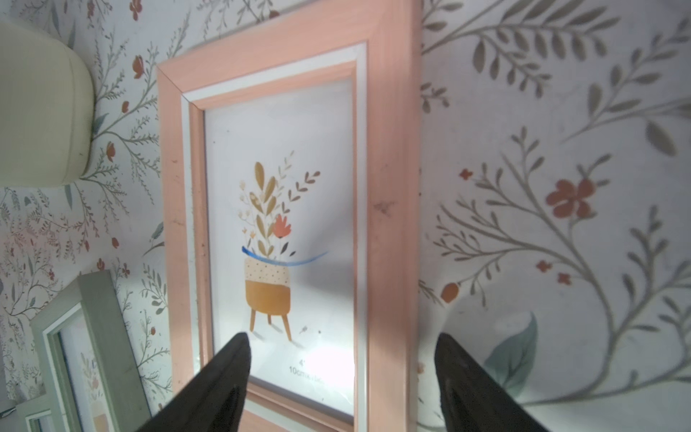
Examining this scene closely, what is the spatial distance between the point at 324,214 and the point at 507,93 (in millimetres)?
87

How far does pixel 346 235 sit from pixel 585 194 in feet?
0.289

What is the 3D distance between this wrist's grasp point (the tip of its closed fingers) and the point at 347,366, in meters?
0.036

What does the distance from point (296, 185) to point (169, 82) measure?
115 millimetres

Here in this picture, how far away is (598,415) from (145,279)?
0.903 ft

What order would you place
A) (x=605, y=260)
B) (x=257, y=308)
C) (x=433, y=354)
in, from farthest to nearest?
(x=257, y=308) → (x=433, y=354) → (x=605, y=260)

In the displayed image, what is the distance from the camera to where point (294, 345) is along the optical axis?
0.136m

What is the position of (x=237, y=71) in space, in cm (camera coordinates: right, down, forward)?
(-5.8, -7.2, 13.4)

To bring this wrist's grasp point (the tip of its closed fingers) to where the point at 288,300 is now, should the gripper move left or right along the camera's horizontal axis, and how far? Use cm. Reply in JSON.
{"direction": "left", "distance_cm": 3.0}

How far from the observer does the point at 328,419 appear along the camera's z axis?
0.427 ft

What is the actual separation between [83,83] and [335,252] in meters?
0.258

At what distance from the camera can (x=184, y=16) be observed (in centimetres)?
15.7

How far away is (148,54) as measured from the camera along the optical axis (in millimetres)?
177

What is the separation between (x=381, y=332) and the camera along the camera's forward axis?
10.9 centimetres

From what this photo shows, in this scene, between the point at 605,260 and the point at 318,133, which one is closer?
the point at 605,260

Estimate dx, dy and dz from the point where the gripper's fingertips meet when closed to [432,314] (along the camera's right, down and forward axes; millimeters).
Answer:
(38, -10, 8)

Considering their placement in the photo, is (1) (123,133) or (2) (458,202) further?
(1) (123,133)

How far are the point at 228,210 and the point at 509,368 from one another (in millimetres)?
156

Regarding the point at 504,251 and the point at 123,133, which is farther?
the point at 123,133

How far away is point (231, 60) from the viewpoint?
0.135 meters

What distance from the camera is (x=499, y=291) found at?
9.2 cm

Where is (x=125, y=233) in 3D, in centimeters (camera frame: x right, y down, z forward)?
(-18.6, 1.7, 20.8)

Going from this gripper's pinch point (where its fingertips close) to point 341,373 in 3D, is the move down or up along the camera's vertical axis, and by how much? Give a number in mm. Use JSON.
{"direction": "down", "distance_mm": 27}

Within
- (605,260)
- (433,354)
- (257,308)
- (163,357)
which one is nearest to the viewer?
(605,260)

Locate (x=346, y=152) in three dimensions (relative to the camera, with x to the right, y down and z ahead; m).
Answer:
(0.002, -0.026, 0.115)

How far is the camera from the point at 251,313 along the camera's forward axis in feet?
0.488

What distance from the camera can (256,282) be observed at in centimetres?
14.5
